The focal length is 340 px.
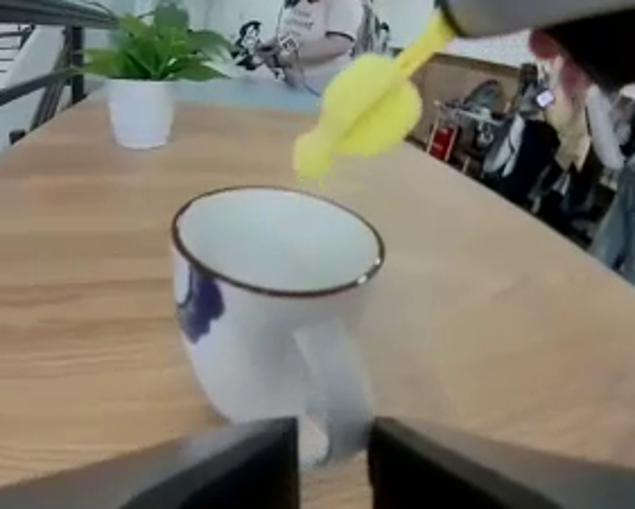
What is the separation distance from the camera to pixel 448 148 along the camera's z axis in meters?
4.365

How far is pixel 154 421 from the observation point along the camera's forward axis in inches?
5.87

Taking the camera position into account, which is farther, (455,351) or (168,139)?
(168,139)

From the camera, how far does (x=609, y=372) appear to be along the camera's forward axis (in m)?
0.228

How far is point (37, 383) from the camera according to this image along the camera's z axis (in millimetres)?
147

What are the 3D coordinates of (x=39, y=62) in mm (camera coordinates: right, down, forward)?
(-3295, -2251, 3104)

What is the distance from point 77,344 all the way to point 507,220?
21.95 inches

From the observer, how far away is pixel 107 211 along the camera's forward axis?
11.83 inches

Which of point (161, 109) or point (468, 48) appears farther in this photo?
point (468, 48)

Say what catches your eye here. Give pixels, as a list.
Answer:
- cup (270, 295)

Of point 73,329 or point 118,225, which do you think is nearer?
point 73,329

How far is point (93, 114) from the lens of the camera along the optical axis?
0.597m

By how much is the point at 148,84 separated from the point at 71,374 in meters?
0.388

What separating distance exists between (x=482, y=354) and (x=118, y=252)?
28.8 centimetres

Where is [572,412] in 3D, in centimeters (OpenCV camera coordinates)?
(17.4, 10.9, 18.9)

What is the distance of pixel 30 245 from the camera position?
9.21 inches

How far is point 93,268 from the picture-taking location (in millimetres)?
230

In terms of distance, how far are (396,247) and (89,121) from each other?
1.983 ft
